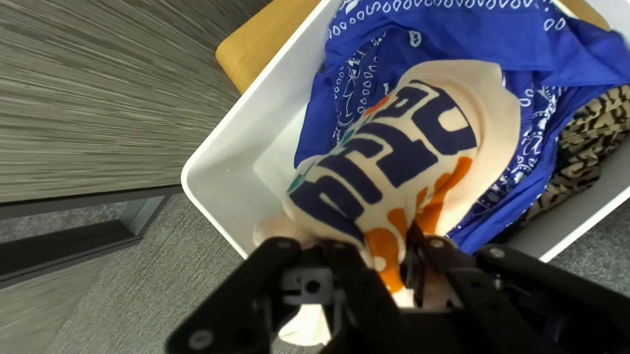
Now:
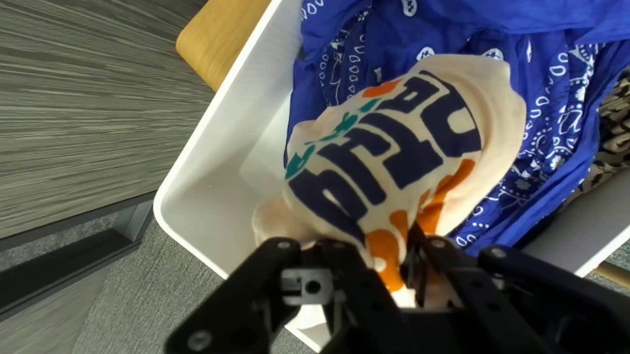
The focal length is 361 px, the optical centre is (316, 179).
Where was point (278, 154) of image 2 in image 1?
[290, 155]
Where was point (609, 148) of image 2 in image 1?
[565, 174]
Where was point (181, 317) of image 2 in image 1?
[168, 318]
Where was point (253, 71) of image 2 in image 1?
[281, 74]
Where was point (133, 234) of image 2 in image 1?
[137, 228]
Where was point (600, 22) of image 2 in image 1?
[562, 69]
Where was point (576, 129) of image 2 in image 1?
[536, 151]
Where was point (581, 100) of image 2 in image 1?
[541, 128]
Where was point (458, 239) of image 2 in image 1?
hidden
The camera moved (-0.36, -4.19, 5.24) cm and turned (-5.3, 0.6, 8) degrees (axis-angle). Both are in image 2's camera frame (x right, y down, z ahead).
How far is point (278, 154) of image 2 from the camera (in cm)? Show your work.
Same point in image 1: (290, 155)
Lens distortion: small
With the camera's turn undone = (290, 155) rotated by (5.3, -0.6, -8) degrees = (280, 125)
Parallax in y = 125 - 154 = -29 px
Pixels from centre = 125 - 179 = -54 px
Depth = (focal length · move down - pixels from centre · move ahead) / parallax = (361 · (-4.19) - (-54) · 5.24) / (-29) = (-1512.59 - (-282.96)) / (-29) = -1229.63 / (-29) = 42.4 cm
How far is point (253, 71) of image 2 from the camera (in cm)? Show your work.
Same point in image 1: (281, 74)
Lens distortion: small
With the camera's turn undone = (281, 74) rotated by (5.3, -0.6, -8) degrees = (259, 43)
Parallax in y = 43 - 71 = -28 px
Pixels from centre = 43 - 179 = -136 px
Depth = (focal length · move down - pixels from centre · move ahead) / parallax = (361 · (-4.19) - (-136) · 5.24) / (-28) = (-1512.59 - (-712.64)) / (-28) = -799.95 / (-28) = 28.6 cm
